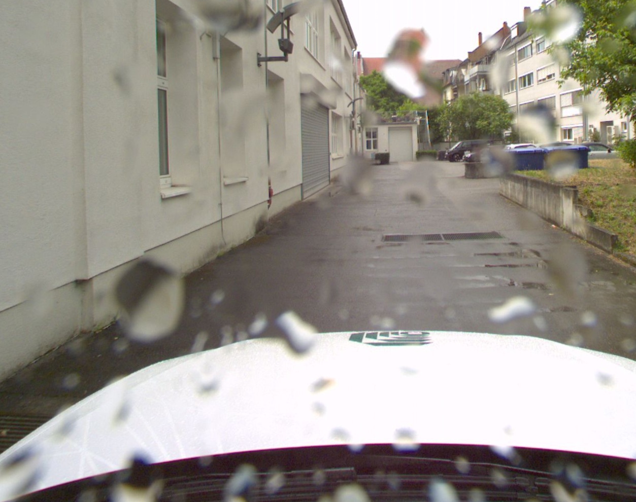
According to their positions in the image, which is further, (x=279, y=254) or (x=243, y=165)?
(x=243, y=165)

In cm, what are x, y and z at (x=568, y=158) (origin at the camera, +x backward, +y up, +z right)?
(-1337, 256, 728)

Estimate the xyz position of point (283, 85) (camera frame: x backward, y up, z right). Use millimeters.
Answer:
(-12300, 4163, -896)

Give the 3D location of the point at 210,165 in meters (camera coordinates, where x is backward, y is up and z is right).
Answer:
(-7.22, 1.23, -1.52)

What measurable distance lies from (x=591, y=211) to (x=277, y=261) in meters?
5.01

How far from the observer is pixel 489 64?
5850 cm

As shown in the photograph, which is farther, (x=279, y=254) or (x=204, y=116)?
(x=279, y=254)

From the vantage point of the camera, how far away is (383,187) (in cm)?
1886

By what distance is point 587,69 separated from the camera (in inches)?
347

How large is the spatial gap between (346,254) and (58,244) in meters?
4.33

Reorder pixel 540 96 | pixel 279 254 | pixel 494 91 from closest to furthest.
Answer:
pixel 279 254 → pixel 540 96 → pixel 494 91

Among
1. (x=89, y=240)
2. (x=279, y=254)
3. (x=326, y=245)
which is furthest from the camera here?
(x=326, y=245)

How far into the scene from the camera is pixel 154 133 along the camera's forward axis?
5525 millimetres

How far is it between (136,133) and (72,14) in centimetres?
123

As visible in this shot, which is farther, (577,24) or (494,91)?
(494,91)

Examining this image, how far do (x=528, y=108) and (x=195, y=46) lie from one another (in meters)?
50.8

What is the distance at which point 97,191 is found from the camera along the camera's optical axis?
445 centimetres

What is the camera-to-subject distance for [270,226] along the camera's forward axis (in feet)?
34.9

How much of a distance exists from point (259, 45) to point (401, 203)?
233 inches

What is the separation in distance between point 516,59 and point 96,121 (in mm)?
56202

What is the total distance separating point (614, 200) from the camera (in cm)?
773

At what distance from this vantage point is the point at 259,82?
956 centimetres

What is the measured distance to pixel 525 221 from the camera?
961 cm
